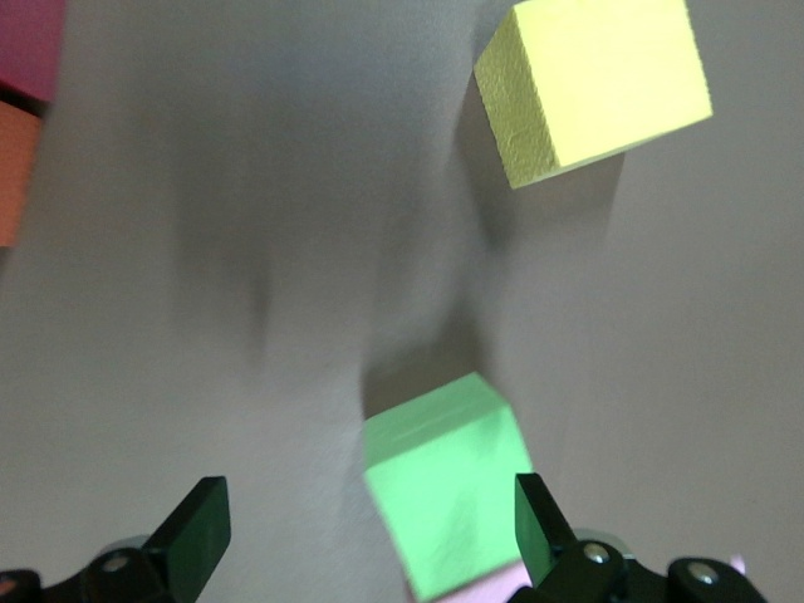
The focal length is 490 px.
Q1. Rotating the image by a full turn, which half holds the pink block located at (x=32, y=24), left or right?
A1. Left.

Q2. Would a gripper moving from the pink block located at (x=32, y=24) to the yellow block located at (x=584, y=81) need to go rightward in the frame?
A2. Yes.

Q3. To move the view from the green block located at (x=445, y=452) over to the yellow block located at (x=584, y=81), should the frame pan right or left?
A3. Right.

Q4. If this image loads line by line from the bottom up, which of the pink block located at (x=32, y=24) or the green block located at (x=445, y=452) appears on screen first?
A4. The green block.

